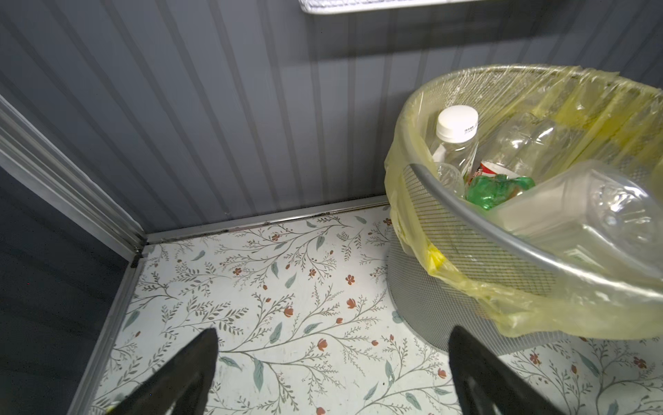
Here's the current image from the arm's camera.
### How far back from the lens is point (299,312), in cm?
Estimated at 38.7 centimeters.

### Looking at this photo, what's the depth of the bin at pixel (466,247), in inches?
6.4 inches or so.

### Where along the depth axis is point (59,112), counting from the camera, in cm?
About 32.6 centimeters.

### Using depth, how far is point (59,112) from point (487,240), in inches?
That's roughly 21.0 inches.

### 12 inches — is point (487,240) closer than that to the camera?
yes

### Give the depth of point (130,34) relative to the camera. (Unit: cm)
Maybe 28.0 centimeters.

